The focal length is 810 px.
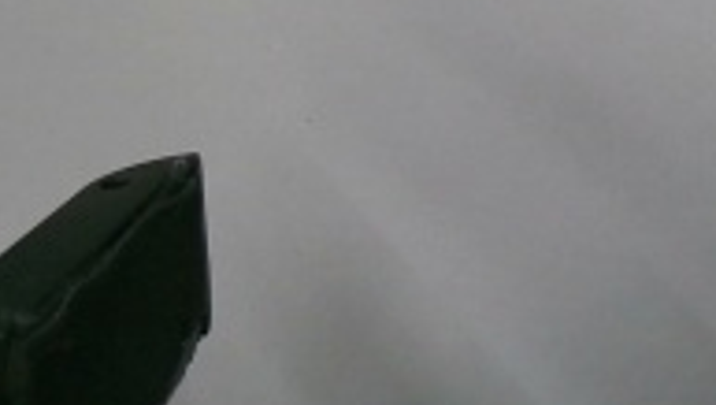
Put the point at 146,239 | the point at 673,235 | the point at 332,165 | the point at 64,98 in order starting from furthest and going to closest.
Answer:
the point at 64,98 → the point at 332,165 → the point at 673,235 → the point at 146,239

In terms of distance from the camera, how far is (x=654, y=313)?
0.123m

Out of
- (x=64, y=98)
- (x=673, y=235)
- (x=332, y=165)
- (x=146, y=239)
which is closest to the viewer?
(x=146, y=239)

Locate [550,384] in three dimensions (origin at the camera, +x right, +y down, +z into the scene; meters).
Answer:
(0.029, 0.028, 0.122)

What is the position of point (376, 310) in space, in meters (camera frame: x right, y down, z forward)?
(0.003, 0.017, 0.134)

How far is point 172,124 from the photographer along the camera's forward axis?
0.161m

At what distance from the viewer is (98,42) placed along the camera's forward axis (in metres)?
0.175

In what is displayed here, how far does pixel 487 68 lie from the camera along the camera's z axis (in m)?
0.151

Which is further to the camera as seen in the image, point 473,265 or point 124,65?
point 124,65

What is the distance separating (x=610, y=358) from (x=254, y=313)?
0.058 m

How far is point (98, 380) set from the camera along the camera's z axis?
0.071m

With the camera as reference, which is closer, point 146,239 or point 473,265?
point 146,239

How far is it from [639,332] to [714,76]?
51mm

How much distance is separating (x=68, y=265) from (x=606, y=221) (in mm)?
90

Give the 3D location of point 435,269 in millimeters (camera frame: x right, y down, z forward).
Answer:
(13, 11, 135)

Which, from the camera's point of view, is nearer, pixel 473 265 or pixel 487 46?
pixel 473 265

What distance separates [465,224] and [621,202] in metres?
0.027

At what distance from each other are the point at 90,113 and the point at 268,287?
5.6cm

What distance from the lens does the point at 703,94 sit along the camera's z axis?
139 mm

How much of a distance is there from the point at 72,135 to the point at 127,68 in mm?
17

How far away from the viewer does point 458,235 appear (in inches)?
5.38

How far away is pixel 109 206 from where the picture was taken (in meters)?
0.080

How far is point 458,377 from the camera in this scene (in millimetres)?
126
